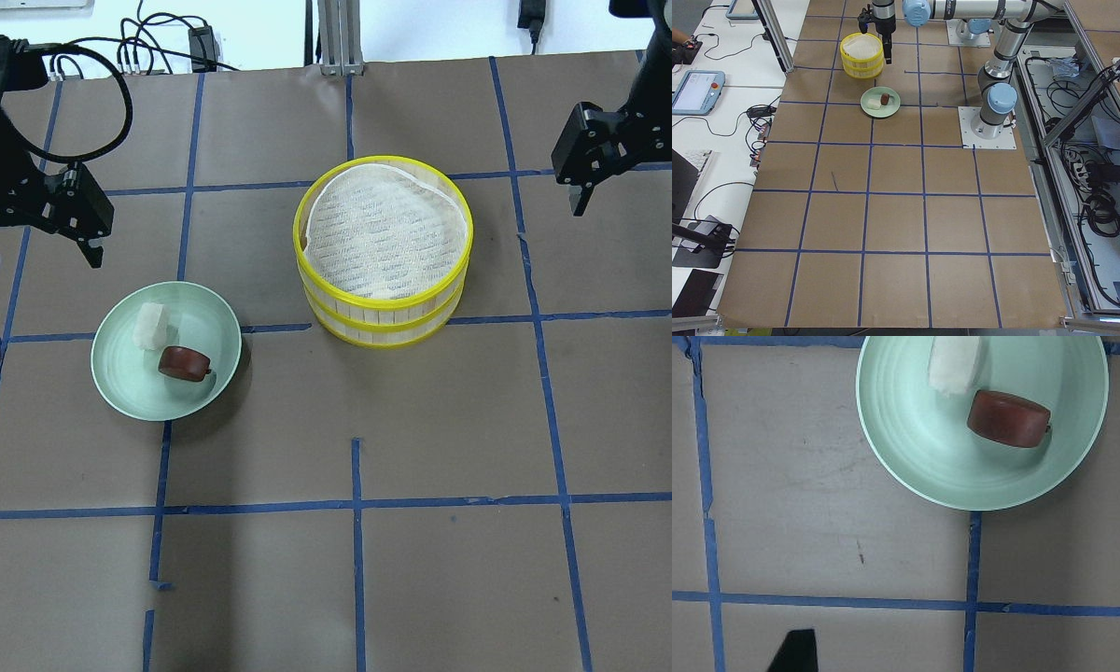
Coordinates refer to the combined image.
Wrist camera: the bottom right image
<question>Must the end effector translate rightward to align with the brown bun seen at (1008, 418)?</question>
<answer>Yep.</answer>
<question>gripper pushed 0.1m where it points... still short of the brown bun seen at (1008, 418)?</question>
<answer>Yep.</answer>
<question>Tell me the along-axis distance from the gripper's tips to the white bun seen at (960, 350).</question>
<answer>About 0.245m.</answer>
